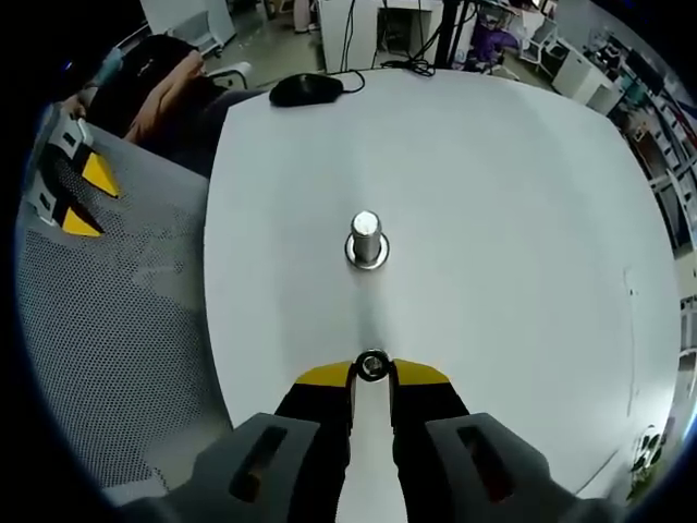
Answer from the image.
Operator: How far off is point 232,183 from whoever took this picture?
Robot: roughly 23.4 cm
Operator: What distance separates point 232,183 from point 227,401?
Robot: roughly 24.3 cm
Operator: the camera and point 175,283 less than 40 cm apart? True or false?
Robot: true
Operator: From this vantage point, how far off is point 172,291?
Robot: roughly 18.7 cm
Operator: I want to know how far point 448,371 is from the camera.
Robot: roughly 17.5 cm
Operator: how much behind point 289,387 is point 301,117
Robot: roughly 8.9 cm
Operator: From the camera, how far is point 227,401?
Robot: roughly 16.8 cm
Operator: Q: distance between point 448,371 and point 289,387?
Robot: roughly 14.0 cm
